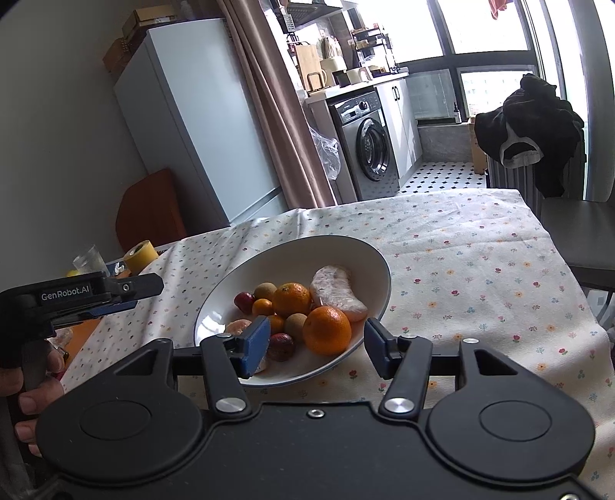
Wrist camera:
The camera sees the wide white bowl at (374, 265) at a depth of 0.28 metres.
Comparing the worktop at (480, 269) with the large orange at (326, 330), the object at greater depth is the worktop.
In this image, the depth of the surface at (374, 194) is roughly 1.89 metres.
The picture puts the surface at (328, 91) at a depth of 1.41 metres.
The surface at (423, 82) appears at a camera distance of 2.21 metres.
The camera is separated from the surface at (294, 233) by 0.46 metres.
The surface at (540, 310) is at a depth of 0.19 metres.
Along the depth axis, the surface at (420, 63) lies beyond the surface at (274, 200) by 0.84 metres.
